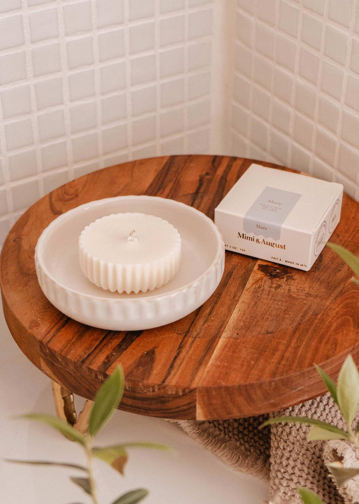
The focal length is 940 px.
What would you say the width of the candle packaging box near (x=278, y=215) is?
a: 4.1 centimeters
b: 7.8 centimeters

b

How long does the ribbed ceramic bowl measure from end to end?
a: 9.3 centimeters
b: 14.7 centimeters
c: 36.3 centimeters
d: 23.1 centimeters

b

The ribbed candle near (x=130, y=252): how wide?
a: 3.9 centimeters
b: 7.7 centimeters

b

will need to grip the box label, how wide is it
a: 1.0 centimeters
b: 1.7 centimeters
c: 0.6 centimeters
d: 3.0 centimeters

d

Checking: how far is the candle packaging box near (x=278, y=215) from my camera right now?
a: 148.5 centimeters
b: 77.5 centimeters

b

